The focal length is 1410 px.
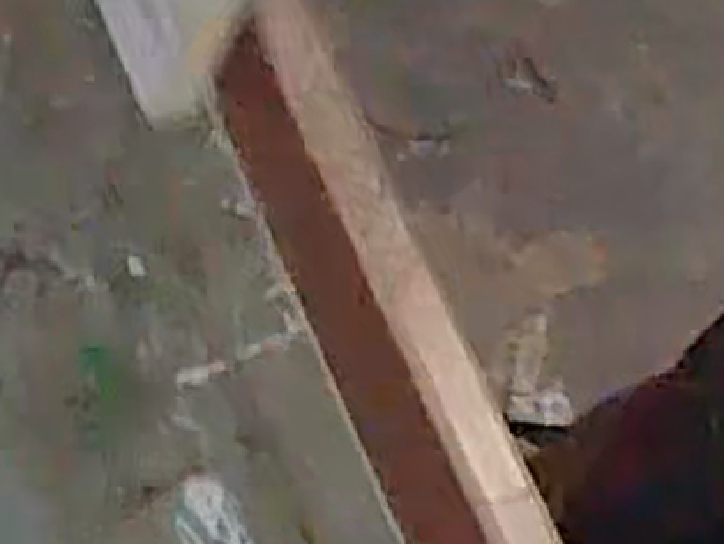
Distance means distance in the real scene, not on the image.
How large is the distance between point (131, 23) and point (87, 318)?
0.110 metres

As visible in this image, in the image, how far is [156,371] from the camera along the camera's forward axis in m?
0.515

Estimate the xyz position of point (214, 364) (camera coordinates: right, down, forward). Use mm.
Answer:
(-54, 34, 514)

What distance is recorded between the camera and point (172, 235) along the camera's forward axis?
0.537 meters

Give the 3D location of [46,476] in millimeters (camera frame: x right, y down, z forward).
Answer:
(-114, 74, 504)

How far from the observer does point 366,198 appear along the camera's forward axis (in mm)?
487

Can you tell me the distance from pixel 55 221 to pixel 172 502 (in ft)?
0.397

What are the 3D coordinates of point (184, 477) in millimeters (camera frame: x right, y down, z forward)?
(-64, 74, 503)

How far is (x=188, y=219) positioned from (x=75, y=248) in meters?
0.045

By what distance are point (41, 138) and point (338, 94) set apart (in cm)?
13.3

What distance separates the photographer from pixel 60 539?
1.631ft

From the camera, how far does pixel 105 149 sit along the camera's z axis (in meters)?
0.556

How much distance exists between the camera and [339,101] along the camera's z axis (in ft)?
1.617

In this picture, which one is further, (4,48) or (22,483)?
(4,48)

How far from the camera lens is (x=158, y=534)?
498 mm

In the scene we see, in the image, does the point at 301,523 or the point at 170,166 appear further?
the point at 170,166

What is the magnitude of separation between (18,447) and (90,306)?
0.194 ft

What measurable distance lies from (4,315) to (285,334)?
0.347 feet

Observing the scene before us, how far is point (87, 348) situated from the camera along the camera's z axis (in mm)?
518

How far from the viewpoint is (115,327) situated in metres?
0.522

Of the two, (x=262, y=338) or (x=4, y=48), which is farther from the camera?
(x=4, y=48)
